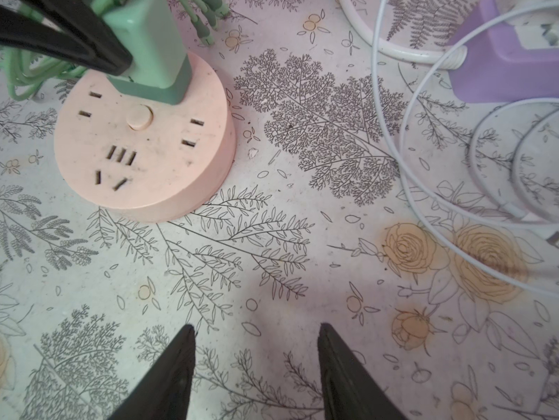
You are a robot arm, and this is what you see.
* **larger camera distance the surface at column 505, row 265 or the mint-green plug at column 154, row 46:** The surface at column 505, row 265.
